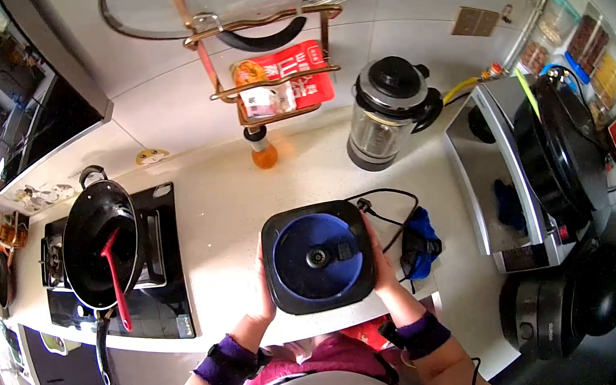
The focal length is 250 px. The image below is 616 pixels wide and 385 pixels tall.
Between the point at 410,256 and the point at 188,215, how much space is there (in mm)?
585

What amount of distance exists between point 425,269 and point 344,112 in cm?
47.7

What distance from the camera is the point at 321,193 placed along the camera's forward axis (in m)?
0.627

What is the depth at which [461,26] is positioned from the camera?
41.5cm

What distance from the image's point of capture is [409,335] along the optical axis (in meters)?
0.358

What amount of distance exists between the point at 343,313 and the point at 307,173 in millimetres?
367

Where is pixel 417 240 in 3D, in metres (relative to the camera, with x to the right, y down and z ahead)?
(0.268, 0.120, 0.558)

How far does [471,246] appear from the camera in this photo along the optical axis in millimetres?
553

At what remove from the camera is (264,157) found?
60.6 centimetres

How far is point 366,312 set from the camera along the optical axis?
0.540 meters

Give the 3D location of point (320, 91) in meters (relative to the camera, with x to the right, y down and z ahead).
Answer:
(0.026, -0.189, 0.438)

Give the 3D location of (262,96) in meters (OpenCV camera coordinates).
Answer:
(-0.078, -0.169, 0.407)

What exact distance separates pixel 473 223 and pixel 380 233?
275mm

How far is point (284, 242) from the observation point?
1.252 ft

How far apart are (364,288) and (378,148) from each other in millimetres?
378

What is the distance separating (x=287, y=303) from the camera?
356 millimetres

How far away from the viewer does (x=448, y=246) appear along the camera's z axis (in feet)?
1.898
